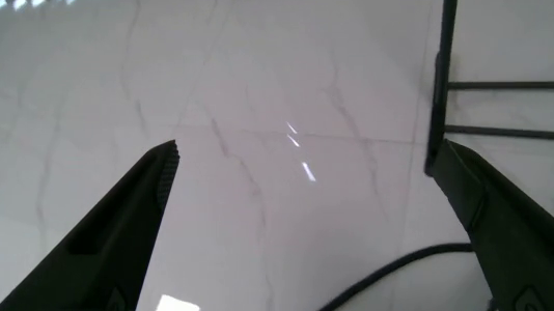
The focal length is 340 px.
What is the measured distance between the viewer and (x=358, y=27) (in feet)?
3.864

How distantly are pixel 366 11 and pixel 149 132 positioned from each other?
0.894m

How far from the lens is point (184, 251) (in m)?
0.990

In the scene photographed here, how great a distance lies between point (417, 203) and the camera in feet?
2.797

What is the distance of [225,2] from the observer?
1462 mm

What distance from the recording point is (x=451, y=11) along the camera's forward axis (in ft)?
2.162

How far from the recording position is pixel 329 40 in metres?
1.188

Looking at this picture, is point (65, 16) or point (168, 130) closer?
point (168, 130)

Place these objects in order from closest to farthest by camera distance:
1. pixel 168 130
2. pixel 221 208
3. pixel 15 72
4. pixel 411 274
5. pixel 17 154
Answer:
pixel 411 274, pixel 221 208, pixel 168 130, pixel 17 154, pixel 15 72

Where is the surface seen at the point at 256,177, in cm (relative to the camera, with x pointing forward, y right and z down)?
(102.8, -6.0, 6.8)

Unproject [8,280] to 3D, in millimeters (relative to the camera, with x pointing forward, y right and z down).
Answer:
(1140, -912, 426)

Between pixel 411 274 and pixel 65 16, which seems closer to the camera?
pixel 411 274

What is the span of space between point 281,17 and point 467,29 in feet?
2.139

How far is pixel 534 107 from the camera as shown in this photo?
2.851 ft

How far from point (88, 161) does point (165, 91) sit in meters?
0.389

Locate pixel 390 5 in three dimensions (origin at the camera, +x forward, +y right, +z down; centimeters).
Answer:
(117.7, 39.7, -52.4)

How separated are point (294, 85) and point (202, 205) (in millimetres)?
496

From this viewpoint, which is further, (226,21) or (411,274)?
(226,21)

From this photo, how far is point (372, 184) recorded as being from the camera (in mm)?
912

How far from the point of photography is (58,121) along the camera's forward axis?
1.440 metres

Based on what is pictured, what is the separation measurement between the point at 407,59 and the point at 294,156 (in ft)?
1.541

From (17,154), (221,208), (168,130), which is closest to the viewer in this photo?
(221,208)

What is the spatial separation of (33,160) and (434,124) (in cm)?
149.7
